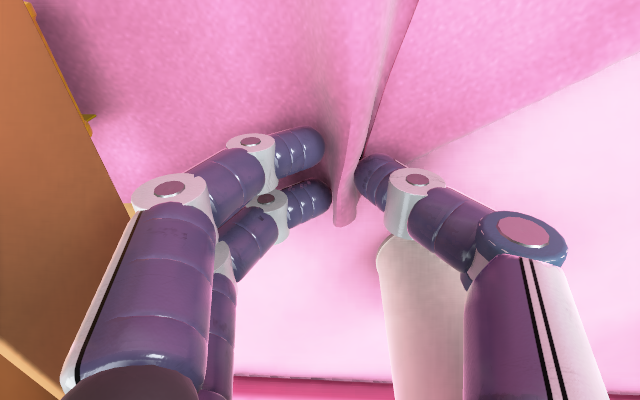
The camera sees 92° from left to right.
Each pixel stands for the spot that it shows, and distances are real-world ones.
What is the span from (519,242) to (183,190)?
0.083 metres

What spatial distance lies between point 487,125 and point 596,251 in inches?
4.06

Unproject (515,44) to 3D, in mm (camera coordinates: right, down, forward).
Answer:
(65, -51, 103)

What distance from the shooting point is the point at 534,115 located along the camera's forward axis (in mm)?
119

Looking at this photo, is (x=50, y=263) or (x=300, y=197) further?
(x=300, y=197)

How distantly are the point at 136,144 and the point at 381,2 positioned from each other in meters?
0.106

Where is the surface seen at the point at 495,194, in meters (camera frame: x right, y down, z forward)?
(0.080, -0.003, 0.142)

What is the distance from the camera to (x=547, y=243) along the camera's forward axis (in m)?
0.075

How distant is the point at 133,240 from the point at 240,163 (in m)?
0.038

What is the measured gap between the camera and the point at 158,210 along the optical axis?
2.71 inches

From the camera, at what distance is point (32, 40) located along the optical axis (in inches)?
3.20

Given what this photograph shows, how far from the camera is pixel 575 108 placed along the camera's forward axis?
11.7 centimetres

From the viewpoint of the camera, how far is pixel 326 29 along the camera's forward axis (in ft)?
0.292

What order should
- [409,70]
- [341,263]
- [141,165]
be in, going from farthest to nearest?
[341,263] → [141,165] → [409,70]

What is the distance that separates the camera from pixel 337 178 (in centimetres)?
11.3

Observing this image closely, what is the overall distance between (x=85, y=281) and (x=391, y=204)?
0.340ft

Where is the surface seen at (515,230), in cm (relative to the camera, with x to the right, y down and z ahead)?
(5.0, 0.8, 7.9)

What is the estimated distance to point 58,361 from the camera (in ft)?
0.301

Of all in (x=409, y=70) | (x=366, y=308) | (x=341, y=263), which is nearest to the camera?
(x=409, y=70)

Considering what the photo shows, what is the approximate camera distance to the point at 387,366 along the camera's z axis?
247 mm

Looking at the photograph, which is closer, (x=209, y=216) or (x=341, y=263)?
(x=209, y=216)

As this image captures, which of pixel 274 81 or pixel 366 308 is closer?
pixel 274 81

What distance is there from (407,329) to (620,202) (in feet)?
0.382
